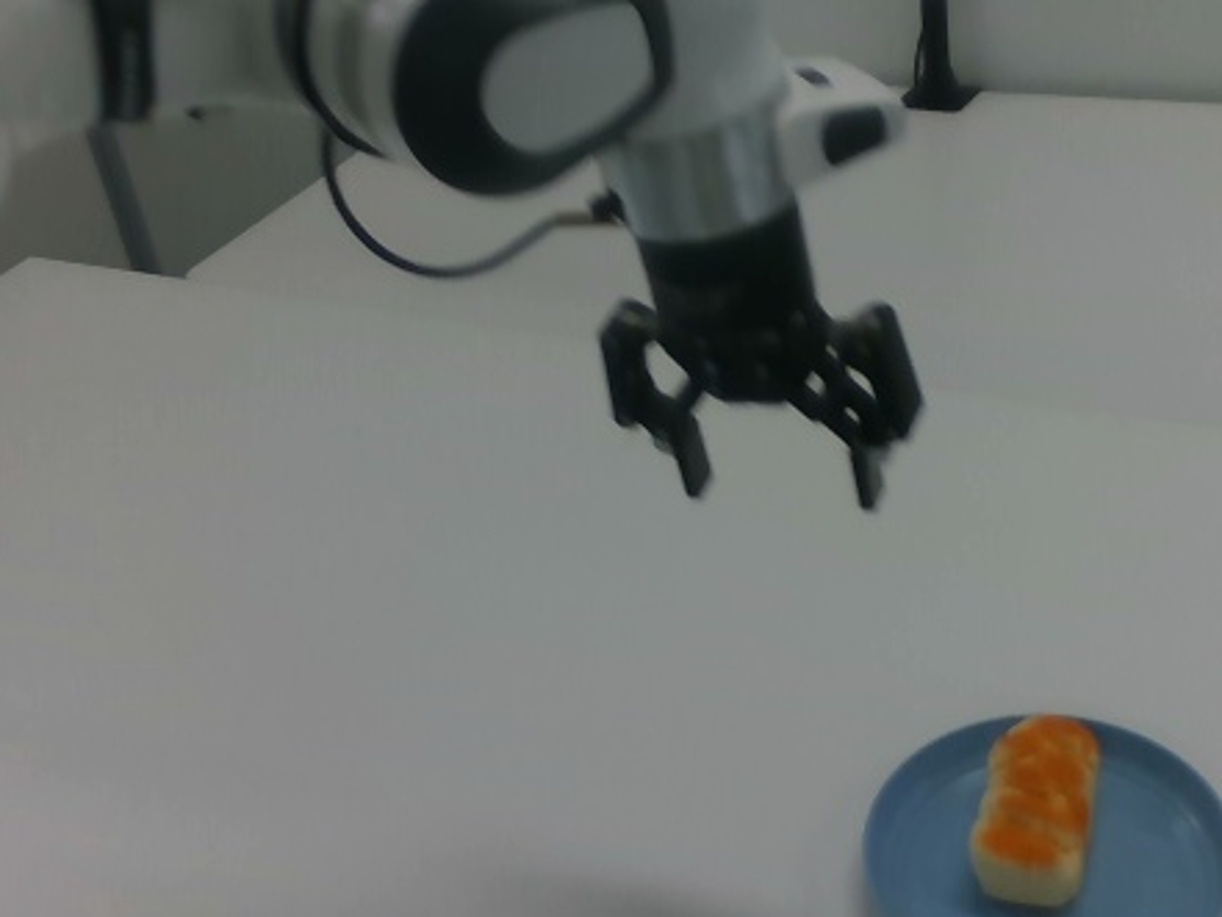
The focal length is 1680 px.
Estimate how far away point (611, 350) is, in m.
0.801
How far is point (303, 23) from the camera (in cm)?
65.4
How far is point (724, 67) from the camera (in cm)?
66.8
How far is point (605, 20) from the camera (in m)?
0.611
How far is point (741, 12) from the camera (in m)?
0.661
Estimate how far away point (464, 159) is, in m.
0.614
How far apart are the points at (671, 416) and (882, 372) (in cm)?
11.6
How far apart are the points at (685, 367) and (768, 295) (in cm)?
7.7
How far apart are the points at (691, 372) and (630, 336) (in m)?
0.038
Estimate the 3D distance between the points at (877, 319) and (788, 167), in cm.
8.8
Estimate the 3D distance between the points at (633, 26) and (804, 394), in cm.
21.1
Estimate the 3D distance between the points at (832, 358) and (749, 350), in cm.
4.3
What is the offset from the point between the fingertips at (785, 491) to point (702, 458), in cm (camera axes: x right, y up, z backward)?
-4.1, 1.6, -1.2
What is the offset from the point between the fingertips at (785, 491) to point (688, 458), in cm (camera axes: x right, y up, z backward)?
-4.8, 1.6, 0.2
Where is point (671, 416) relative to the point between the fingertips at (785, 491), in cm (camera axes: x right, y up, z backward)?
-5.6, 3.7, 2.0
